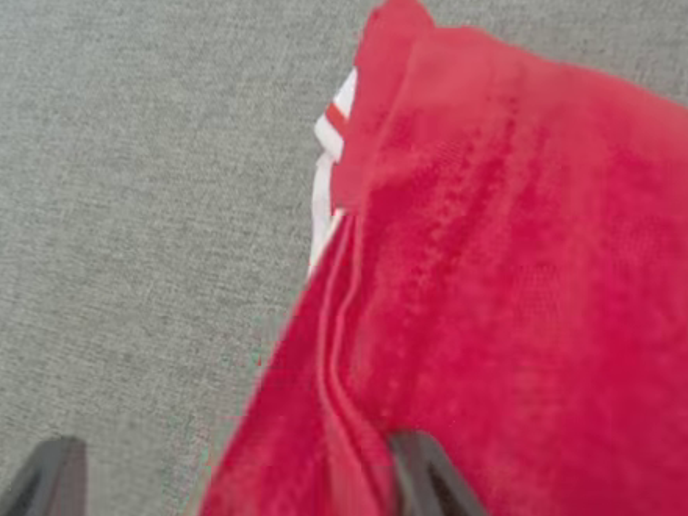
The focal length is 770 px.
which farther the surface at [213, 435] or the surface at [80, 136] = The surface at [80, 136]
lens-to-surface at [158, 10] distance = 9.5 inches
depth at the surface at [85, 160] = 8.6 inches
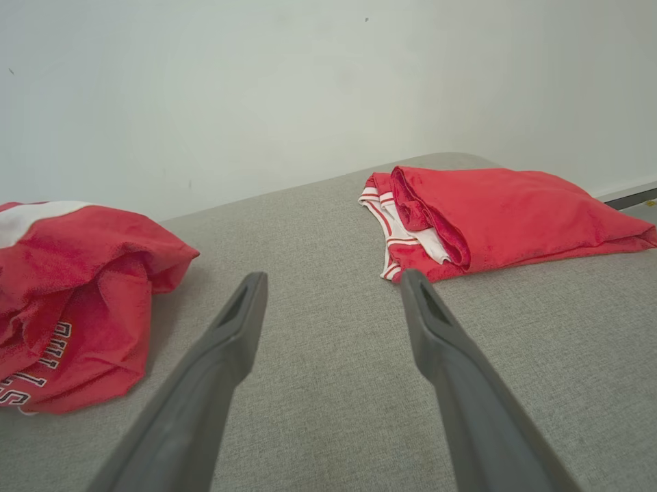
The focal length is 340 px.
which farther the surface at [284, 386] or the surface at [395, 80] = The surface at [395, 80]
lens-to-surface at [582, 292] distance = 9.2 inches
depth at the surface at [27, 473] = 7.8 inches
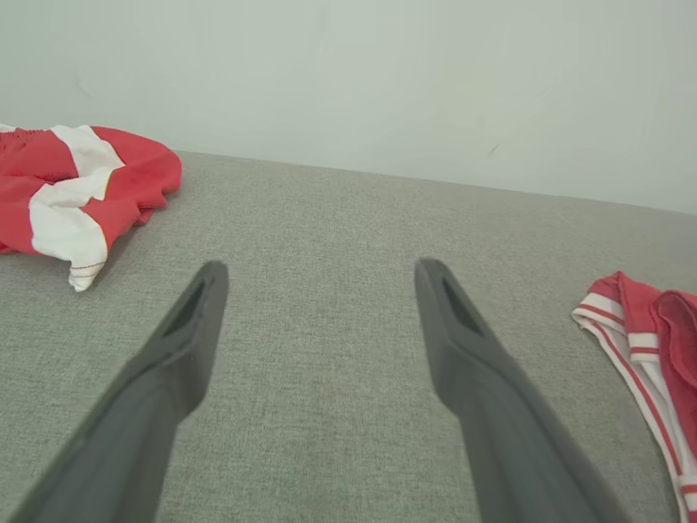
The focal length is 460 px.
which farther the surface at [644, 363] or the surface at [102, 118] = The surface at [102, 118]
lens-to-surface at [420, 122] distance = 25.8 inches
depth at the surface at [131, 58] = 23.1 inches
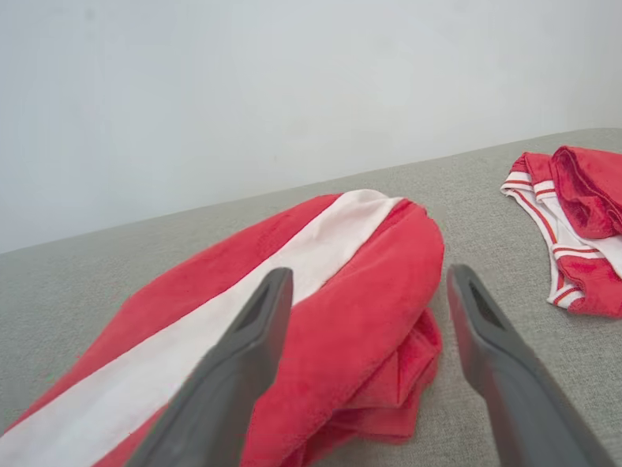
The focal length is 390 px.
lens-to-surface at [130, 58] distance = 24.3 inches
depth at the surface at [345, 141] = 24.9 inches
